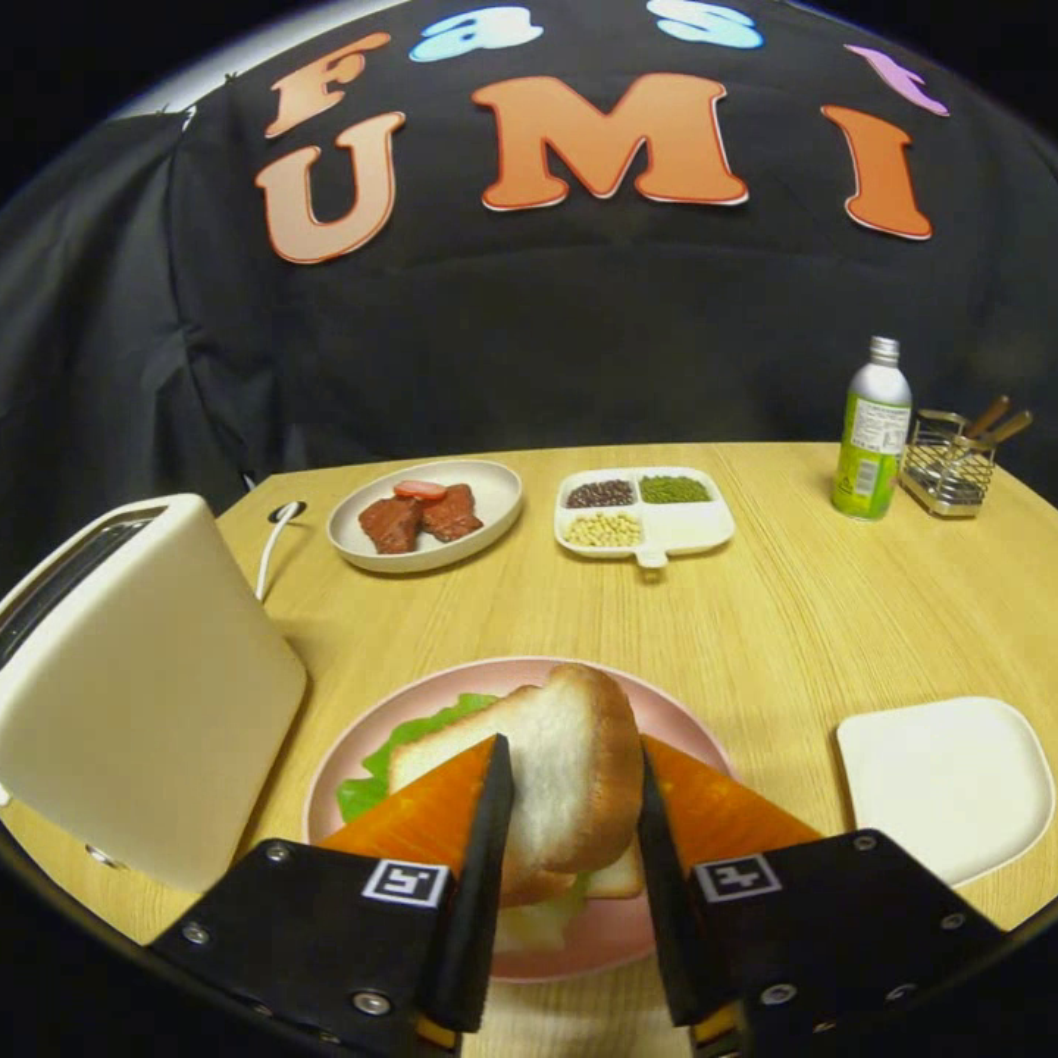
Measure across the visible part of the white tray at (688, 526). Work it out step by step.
True size ≈ 17.4 cm
Edge pixels: (554, 517), (732, 517)
Size in pixels = 732 - 554 = 178 px
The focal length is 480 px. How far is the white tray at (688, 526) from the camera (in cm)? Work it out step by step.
Depth = focal length · true size / size in pixels = 480 · 17.4 / 178 = 46.9 cm
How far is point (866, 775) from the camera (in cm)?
19.4
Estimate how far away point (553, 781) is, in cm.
11.4
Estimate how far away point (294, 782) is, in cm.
22.3
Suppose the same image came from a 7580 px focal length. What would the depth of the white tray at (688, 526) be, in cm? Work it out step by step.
Depth = focal length · true size / size in pixels = 7580 · 17.4 / 178 = 741.0 cm
